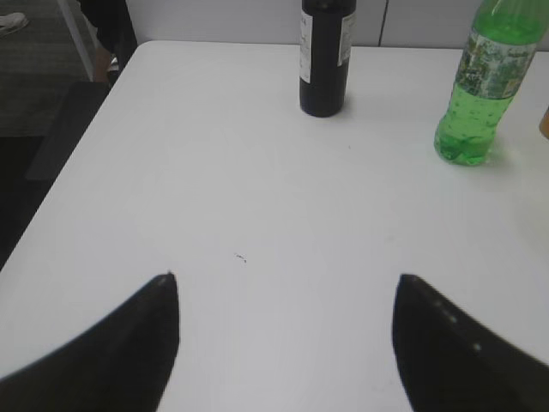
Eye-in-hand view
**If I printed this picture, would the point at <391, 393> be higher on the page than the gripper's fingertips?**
no

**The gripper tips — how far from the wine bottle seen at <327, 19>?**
about 38.0 centimetres

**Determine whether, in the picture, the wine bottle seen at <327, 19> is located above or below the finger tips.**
above

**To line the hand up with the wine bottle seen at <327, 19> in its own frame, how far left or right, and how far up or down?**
4.7 centimetres right, then 8.8 centimetres up

